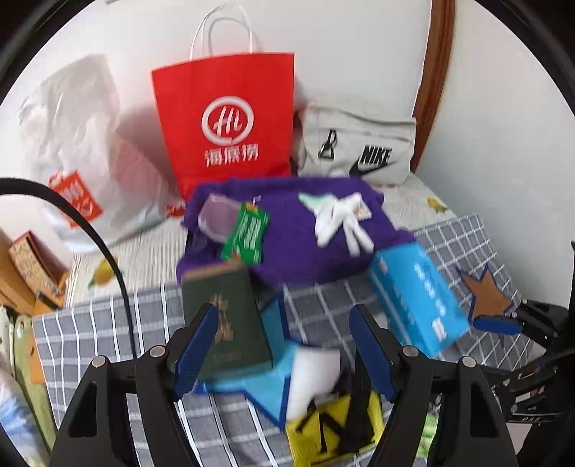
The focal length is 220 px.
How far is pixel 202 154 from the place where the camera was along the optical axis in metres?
0.341

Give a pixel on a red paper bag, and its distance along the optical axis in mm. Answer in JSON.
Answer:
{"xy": [226, 119], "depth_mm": 304}

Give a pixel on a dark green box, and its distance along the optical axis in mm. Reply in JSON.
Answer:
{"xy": [225, 320], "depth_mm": 202}

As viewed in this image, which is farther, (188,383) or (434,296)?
(434,296)

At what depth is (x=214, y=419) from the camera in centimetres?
17.8

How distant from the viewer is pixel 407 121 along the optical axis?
0.413 m

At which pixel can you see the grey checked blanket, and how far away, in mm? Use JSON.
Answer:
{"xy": [108, 334], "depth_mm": 216}

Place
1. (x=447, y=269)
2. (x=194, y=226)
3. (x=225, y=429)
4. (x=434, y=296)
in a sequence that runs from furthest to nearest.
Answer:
(x=447, y=269), (x=194, y=226), (x=434, y=296), (x=225, y=429)

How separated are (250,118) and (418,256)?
333 millimetres

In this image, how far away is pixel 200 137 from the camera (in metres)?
0.315

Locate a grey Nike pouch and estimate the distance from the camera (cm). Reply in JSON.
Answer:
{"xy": [359, 147], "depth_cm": 40.2}

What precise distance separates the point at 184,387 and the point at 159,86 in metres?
0.374

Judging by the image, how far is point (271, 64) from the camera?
25.1cm

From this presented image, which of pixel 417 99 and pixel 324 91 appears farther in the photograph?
pixel 417 99

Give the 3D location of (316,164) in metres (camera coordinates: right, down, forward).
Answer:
(0.064, -0.170, 0.415)

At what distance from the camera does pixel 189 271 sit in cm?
23.7

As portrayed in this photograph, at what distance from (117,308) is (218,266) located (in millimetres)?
171

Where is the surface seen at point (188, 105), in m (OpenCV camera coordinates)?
(-0.149, -0.226, 0.267)

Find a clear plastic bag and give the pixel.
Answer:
[72, 144]

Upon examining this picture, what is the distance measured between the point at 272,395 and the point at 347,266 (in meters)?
0.191

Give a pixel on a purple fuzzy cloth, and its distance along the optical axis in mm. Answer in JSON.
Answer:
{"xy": [288, 248], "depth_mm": 334}

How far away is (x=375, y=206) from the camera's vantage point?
14.96 inches

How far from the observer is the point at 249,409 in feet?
0.633
